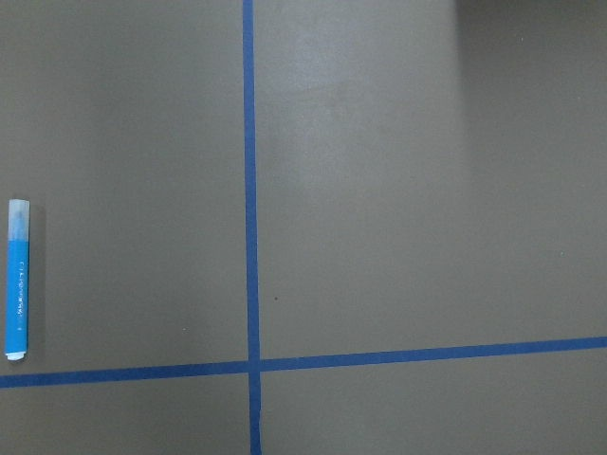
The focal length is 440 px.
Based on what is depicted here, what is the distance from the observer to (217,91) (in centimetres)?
41.4

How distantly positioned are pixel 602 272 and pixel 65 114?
52.6 cm

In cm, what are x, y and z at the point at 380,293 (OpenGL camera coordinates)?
(7.0, -6.1, -39.8)

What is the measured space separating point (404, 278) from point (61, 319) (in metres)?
0.30

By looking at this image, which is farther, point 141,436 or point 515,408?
point 515,408

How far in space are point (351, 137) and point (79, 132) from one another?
25.0 cm

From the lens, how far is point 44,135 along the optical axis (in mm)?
394

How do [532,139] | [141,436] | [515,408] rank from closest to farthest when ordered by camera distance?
1. [141,436]
2. [515,408]
3. [532,139]

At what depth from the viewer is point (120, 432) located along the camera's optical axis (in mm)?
362

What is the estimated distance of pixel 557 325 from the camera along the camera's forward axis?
40.8 cm

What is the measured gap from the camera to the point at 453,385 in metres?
0.39

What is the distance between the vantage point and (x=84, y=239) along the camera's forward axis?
1.257ft

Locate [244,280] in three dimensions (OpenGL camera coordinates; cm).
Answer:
(-5.3, -4.8, -39.0)

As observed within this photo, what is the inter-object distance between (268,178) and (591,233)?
317mm

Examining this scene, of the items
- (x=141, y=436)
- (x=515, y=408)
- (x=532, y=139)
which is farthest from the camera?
(x=532, y=139)

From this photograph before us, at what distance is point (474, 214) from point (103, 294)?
34.5cm

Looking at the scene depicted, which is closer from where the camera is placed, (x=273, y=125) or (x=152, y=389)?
(x=152, y=389)

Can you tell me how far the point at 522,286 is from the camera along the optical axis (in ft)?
1.35

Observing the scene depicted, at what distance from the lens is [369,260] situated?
0.40 m

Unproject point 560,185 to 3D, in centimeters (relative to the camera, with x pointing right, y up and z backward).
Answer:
(25.2, 4.0, -42.9)

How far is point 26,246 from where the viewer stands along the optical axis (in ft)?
1.22

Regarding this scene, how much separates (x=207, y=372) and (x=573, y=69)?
1.532 feet

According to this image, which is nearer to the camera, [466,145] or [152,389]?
[152,389]
